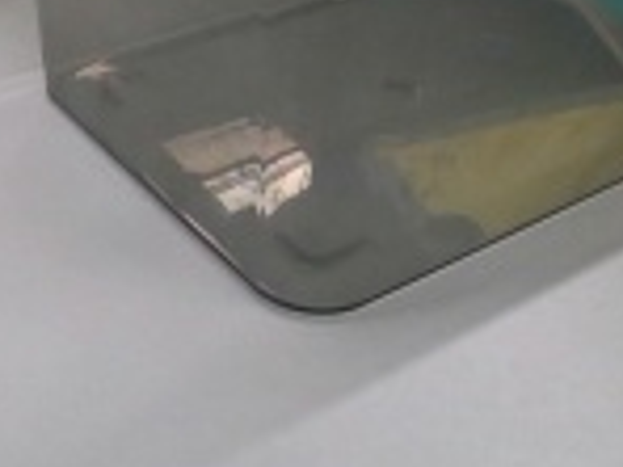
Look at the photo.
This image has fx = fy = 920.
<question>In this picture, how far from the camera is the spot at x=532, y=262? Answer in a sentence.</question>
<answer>It's about 27.4 cm away.</answer>
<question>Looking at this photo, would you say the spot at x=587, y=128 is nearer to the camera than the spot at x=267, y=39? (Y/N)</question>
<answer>N</answer>
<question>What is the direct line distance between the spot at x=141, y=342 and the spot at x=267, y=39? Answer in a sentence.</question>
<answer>I get 8.4 cm.</answer>
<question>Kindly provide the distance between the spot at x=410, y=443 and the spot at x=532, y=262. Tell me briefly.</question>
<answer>Close to 8.0 cm.</answer>
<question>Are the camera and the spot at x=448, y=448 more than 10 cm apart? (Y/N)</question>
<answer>Y</answer>
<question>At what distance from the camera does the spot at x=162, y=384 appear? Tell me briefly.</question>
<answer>22.3 cm, roughly.</answer>
